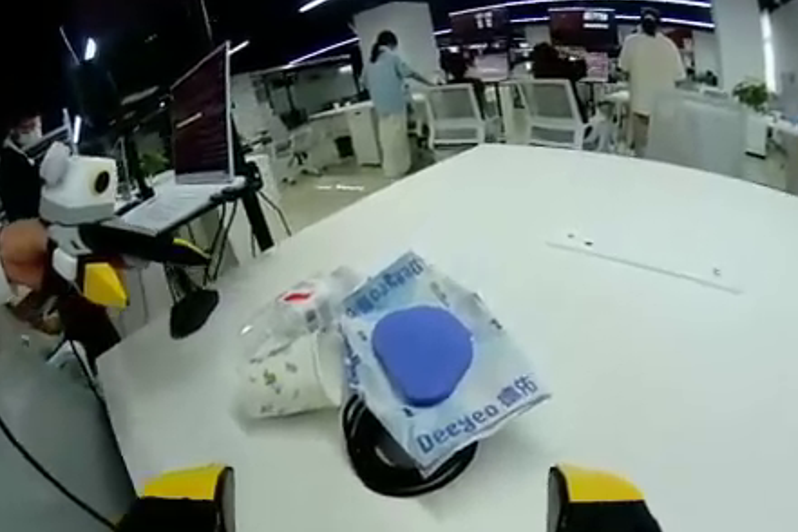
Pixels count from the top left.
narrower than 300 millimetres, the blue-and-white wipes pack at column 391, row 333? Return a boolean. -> True
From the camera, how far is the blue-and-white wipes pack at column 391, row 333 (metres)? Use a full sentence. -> Seen from the camera, the blue-and-white wipes pack at column 391, row 333 lies at a depth of 0.339 metres.
